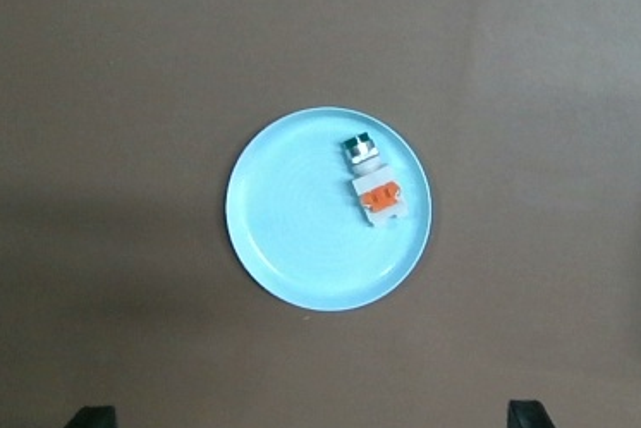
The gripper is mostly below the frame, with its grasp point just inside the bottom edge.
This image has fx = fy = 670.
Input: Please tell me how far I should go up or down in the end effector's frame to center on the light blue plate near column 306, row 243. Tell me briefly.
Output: It's 48 mm down in the gripper's frame.
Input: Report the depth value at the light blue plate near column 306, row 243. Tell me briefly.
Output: The light blue plate sits about 612 mm away.
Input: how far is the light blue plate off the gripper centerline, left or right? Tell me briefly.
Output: Something like 40 mm to the left.
